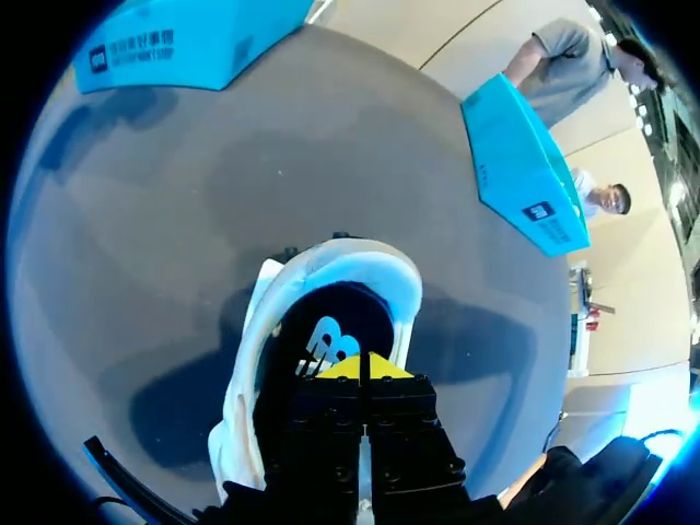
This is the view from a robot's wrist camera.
Q: Please report the distance between the lens and the spot at pixel <280, 329>.
A: 10.2 centimetres
Q: Is the spot at pixel <212, 147> at a shallower depth than the spot at pixel <418, 394>? (yes/no)
A: No
Q: Tell me the distance between the spot at pixel <357, 211> and the spot at pixel <280, 329>.
A: 15.2 centimetres
Q: Which is further off, the spot at pixel <403, 161> or the spot at pixel <357, 211>?
A: The spot at pixel <403, 161>
Q: Verify: the spot at pixel <314, 232> has smaller depth from the camera than the spot at pixel <532, 397>. (yes/no)
A: Yes
Q: How far is the spot at pixel <532, 397> to the spot at pixel <314, 232>?
A: 55.3 centimetres
Q: Measure the straight-line distance from the spot at pixel <212, 147> to the spot at pixel <403, 161>.
A: 22.3 centimetres
